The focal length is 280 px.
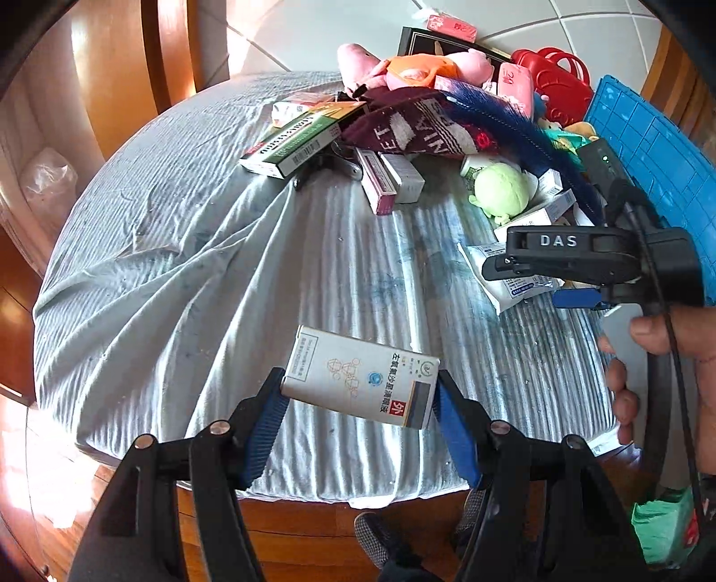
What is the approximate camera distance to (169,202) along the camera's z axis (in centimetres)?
25.1

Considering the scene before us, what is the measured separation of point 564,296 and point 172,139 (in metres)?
0.604

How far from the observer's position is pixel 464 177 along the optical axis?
0.320m

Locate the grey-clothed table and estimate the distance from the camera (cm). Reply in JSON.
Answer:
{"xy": [179, 269], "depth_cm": 19.3}

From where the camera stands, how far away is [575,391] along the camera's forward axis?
0.634 ft

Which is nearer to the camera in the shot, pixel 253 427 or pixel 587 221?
pixel 253 427

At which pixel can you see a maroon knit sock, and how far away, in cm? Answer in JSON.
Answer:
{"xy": [403, 126], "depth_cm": 23.0}

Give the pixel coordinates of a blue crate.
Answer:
(658, 148)

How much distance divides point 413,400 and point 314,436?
3.54 inches

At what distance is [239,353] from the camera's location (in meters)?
0.172

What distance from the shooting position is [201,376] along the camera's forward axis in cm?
16.5

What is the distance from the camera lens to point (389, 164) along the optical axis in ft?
0.863

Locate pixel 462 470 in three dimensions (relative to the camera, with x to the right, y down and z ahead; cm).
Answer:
(3.4, 5.5, 7.4)

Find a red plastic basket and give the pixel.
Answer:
(560, 85)

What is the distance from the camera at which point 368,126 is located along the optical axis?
0.232 metres

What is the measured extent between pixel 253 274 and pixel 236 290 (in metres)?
0.019

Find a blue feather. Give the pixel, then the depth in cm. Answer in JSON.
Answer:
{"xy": [506, 121], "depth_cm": 23.2}

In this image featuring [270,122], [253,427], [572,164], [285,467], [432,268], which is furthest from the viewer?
[270,122]

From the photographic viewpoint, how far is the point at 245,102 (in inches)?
16.23

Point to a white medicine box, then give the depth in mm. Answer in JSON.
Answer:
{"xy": [363, 378], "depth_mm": 105}

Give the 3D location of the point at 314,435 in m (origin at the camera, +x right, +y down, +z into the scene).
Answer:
(-0.028, 0.084, 0.162)

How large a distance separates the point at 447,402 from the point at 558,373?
18.9 centimetres

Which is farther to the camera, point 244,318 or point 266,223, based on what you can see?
point 266,223
